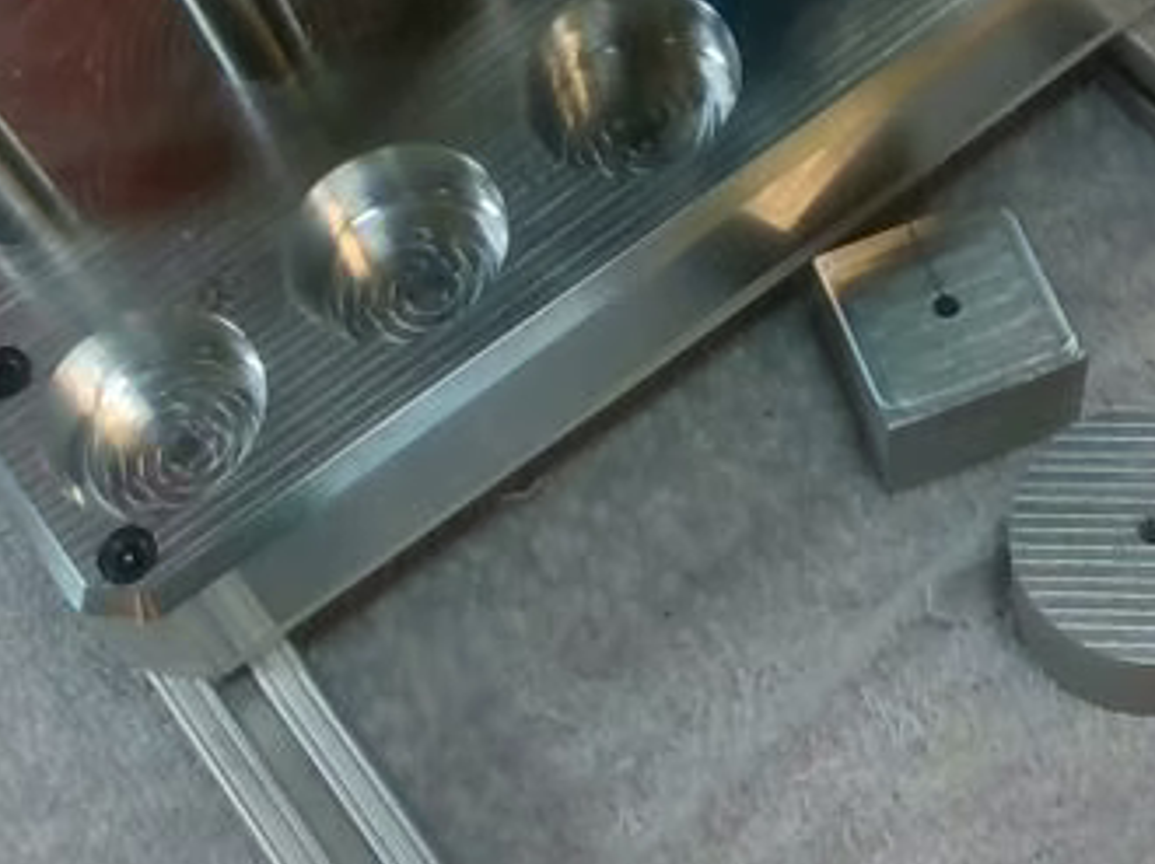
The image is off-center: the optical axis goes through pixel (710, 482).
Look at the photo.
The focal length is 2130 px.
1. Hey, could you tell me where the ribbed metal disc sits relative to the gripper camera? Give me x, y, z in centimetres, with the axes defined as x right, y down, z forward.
(7.7, 0.8, 37.3)
